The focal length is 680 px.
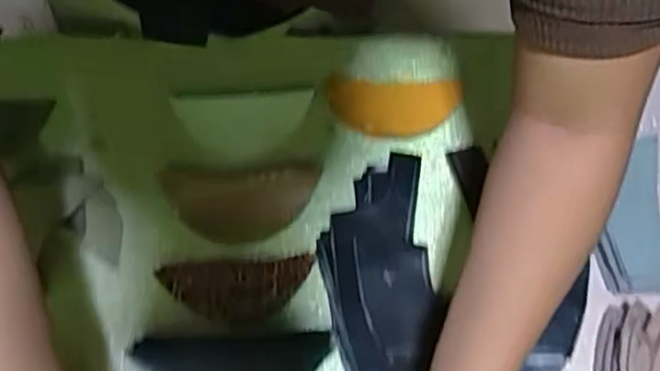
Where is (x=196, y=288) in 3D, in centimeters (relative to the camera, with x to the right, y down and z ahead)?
(-10.3, 8.0, 52.7)

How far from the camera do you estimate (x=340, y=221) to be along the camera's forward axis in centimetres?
54.1

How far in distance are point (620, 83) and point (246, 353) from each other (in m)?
0.333

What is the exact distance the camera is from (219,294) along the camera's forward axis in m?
0.528

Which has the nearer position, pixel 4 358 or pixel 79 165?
pixel 4 358

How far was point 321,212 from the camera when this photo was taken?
0.558 metres

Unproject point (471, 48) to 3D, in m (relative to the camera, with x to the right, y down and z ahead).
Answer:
(0.120, -0.117, 0.582)

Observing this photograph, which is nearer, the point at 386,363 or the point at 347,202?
the point at 386,363

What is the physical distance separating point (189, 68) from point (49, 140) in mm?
133

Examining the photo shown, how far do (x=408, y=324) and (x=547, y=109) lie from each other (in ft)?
0.767

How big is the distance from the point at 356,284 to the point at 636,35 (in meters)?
0.292

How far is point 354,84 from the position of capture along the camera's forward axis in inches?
22.77

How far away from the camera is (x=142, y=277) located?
0.541 m

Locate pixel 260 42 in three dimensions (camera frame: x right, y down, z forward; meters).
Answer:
(-0.058, -0.119, 0.569)

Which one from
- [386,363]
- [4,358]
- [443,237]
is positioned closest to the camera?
[4,358]

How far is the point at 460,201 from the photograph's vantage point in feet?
1.863

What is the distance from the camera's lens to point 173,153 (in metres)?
0.551

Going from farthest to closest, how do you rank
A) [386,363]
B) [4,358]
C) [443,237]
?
[443,237], [386,363], [4,358]

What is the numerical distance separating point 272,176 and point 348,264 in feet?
0.302

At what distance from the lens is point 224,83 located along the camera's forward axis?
1.853 ft

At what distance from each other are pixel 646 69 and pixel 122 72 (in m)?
0.395

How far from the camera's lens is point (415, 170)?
560mm

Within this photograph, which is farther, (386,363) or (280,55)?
(280,55)
